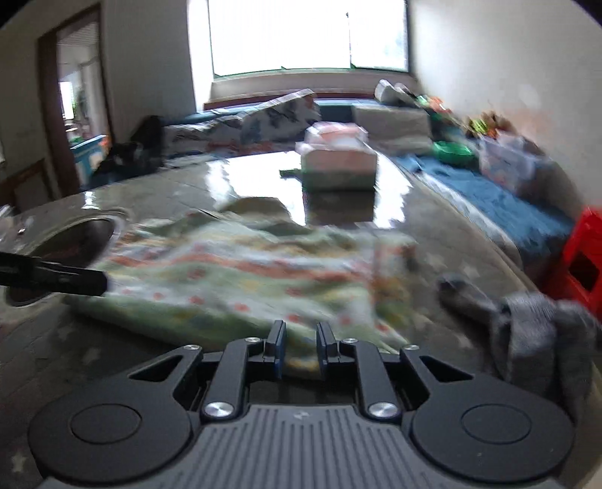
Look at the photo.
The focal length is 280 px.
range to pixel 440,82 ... 1.90 meters.
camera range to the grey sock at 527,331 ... 0.11 meters.
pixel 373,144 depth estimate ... 1.79 meters.
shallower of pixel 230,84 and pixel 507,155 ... Pixel 507,155.
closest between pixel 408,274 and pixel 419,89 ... Pixel 408,274.
